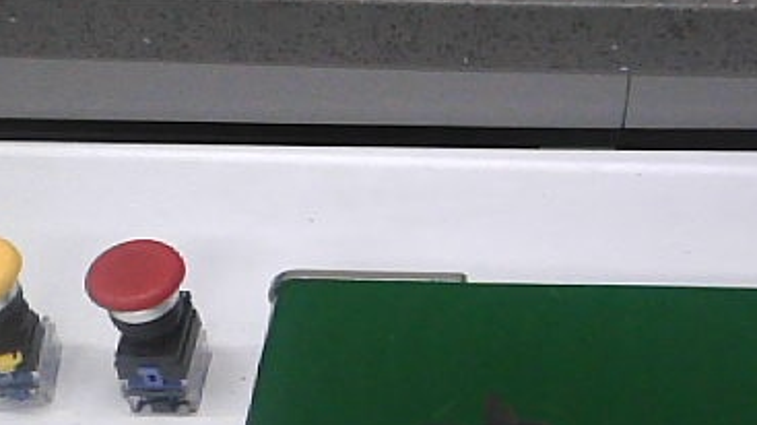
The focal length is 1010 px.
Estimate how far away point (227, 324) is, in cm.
48.6
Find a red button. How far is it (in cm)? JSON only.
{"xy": [135, 275], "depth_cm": 40.6}
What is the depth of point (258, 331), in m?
0.483
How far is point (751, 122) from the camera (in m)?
0.573
